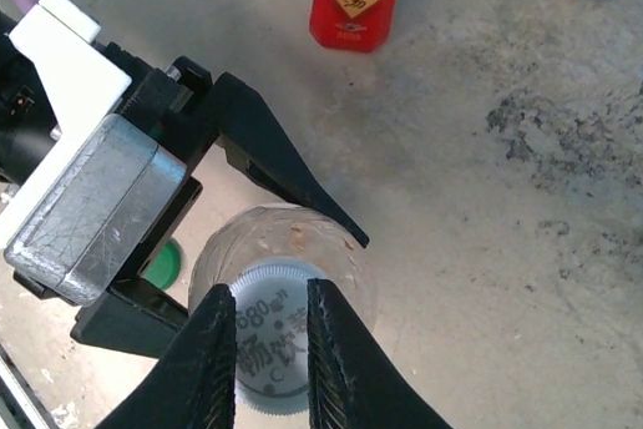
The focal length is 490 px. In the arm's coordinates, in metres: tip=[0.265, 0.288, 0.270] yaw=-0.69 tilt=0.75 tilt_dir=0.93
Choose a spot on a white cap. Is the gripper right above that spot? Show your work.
White cap: pixel (273, 342)
Spot straight below the gripper: (274, 306)
Offset right in the picture ≈ -0.001 m
Offset up in the picture ≈ -0.007 m
Picture right, in the arm's axes = (cos(yaw), sin(yaw)) = (cos(-0.69), sin(-0.69)) = (0.771, -0.637)
Picture up, in the arm's axes = (-sin(yaw), cos(yaw)) = (0.637, 0.771)
Move = offset right * picture right + offset up * picture up = -0.001 * (0.771, -0.637) + (-0.007) * (0.637, 0.771) = (-0.005, -0.005) m
New position = tip + move = (0.265, 0.288) + (-0.005, -0.005) = (0.260, 0.283) m
Length of the move = sqrt((-0.005)^2 + (-0.005)^2) = 0.007 m
Lined up (within 0.02 m)? 0.007 < 0.02, so yes
